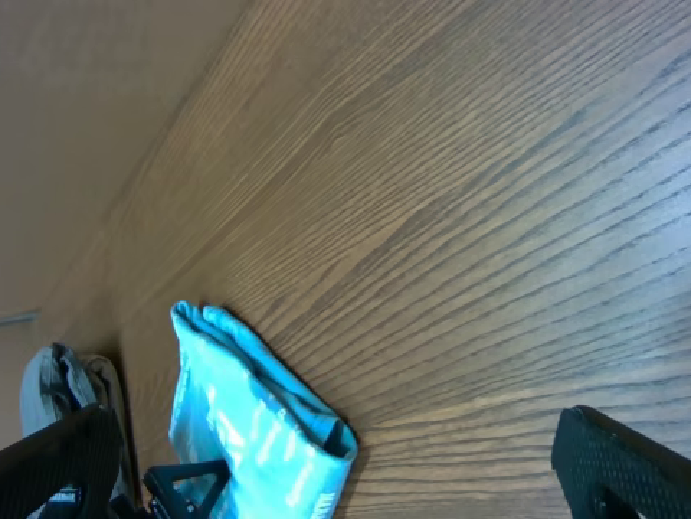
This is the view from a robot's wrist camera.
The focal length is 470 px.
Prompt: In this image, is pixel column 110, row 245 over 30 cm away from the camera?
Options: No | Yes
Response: Yes

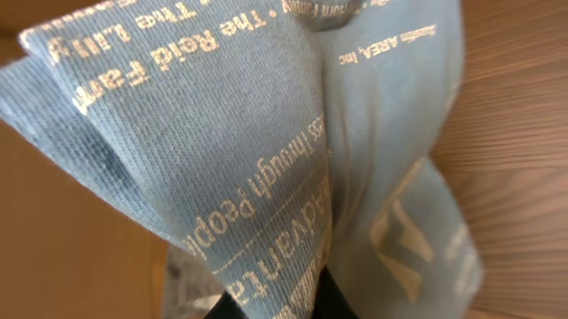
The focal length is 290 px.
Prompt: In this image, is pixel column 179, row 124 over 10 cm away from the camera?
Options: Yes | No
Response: No

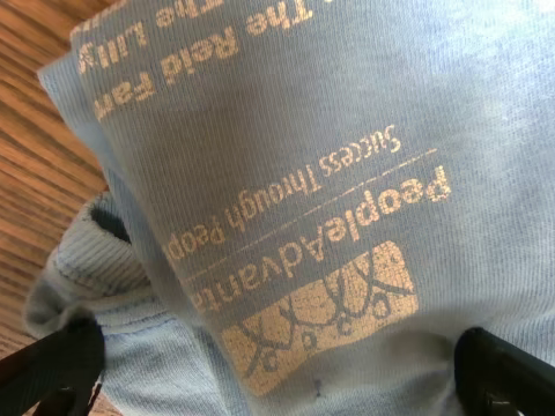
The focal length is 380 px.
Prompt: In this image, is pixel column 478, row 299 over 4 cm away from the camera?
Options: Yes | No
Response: Yes

